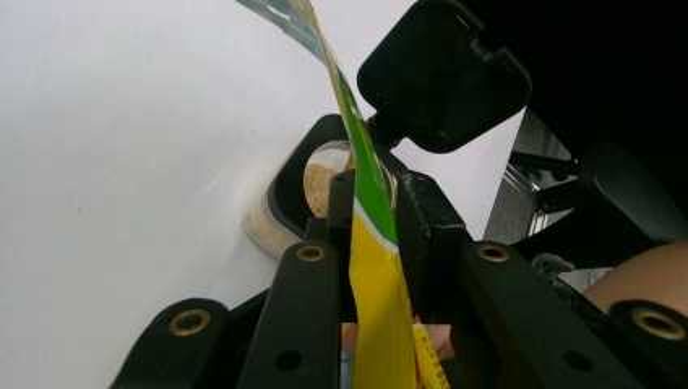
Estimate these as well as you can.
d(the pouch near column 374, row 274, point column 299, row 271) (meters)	0.019
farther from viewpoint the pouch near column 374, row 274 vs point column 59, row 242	point column 59, row 242
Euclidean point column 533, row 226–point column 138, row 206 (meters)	1.470
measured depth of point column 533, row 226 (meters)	1.387
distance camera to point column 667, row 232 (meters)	0.364
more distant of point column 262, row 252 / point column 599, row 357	point column 262, row 252
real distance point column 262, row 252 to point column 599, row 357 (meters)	0.217
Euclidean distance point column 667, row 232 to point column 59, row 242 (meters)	0.526
